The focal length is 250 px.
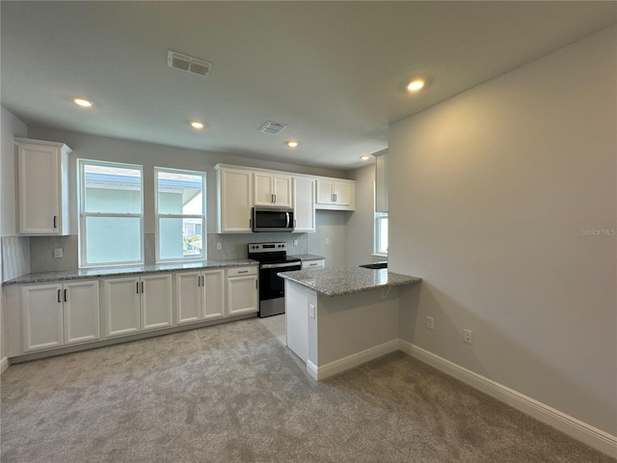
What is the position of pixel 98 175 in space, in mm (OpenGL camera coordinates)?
(-2888, 777, -3449)

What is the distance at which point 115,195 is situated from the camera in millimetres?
3539

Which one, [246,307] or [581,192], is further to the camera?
[246,307]

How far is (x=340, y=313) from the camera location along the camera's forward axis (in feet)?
8.04

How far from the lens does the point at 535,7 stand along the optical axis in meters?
1.39

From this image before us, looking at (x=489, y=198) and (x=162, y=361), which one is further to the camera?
(x=162, y=361)

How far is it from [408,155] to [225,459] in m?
2.99

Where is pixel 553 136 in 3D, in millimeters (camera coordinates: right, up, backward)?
(1717, 665, -1753)

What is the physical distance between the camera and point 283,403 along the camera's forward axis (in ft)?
6.60

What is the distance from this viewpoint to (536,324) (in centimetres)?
186

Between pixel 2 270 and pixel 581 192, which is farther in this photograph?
pixel 2 270

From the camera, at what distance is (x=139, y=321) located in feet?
10.3

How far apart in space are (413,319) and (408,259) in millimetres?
655

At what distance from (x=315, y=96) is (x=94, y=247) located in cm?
350

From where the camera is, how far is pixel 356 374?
2408 mm

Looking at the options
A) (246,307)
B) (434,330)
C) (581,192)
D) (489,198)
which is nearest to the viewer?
(581,192)

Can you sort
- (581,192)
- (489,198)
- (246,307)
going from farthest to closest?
(246,307) → (489,198) → (581,192)

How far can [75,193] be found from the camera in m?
3.24

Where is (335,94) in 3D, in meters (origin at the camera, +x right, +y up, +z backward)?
(0.25, 1.26, -2.30)

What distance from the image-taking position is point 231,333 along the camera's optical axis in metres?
3.40

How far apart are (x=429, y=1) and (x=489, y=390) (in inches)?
111

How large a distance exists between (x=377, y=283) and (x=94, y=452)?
234 cm

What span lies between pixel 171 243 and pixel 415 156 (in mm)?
3609
